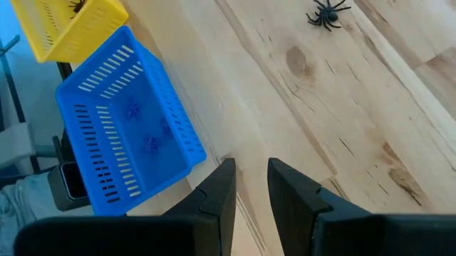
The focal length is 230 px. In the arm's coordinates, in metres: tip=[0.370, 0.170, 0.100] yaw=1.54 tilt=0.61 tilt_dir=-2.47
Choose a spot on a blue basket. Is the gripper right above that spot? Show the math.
Blue basket: pixel (121, 121)
Going straight down, the gripper lands at: (294, 159)
Gap right in the image ≈ -0.201 m
Gap up in the image ≈ 0.043 m
Image right, in the arm's axes = (cos(yaw), sin(yaw)) = (cos(1.54), sin(1.54)) = (0.031, 1.000)
Image up, in the arm's axes = (-sin(yaw), cos(yaw)) = (-1.000, 0.031)
Move = gap right × image right + gap up × image up = -0.201 × (0.031, 1.000) + 0.043 × (-1.000, 0.031) = (-0.049, -0.200) m
New position = tip + move = (0.370, 0.170) + (-0.049, -0.200) = (0.321, -0.030) m
Distance to move = √((-0.049)² + (-0.200)²) = 0.206 m
Lined up (within 0.02 m)? 0.206 ≥ 0.02, so no
